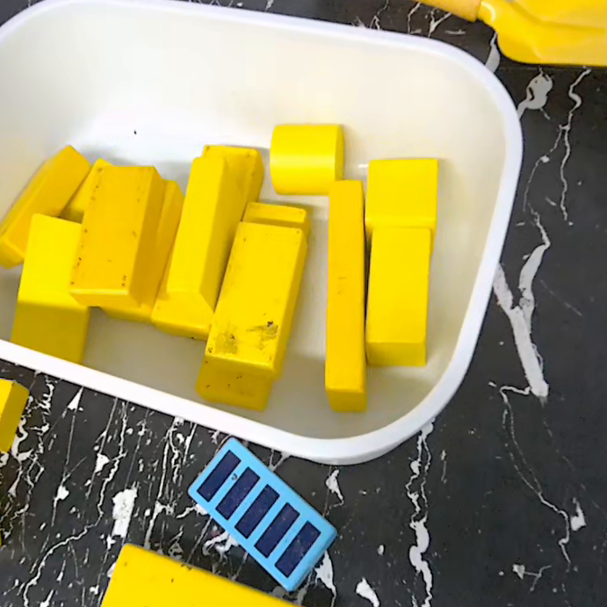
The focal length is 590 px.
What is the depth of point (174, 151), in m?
0.31
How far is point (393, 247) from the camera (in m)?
0.25
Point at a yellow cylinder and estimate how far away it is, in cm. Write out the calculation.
Position in the image: (304, 147)
Edges: (270, 159), (343, 159)
Apparent size = 343 − 270 = 73 px
Actual size ≈ 3.3 cm
Depth = focal length × actual size ÷ apparent size = 590 × 3.3 ÷ 73 = 26.7 cm
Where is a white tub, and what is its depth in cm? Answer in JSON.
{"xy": [128, 77], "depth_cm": 29.8}
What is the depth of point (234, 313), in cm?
24.7
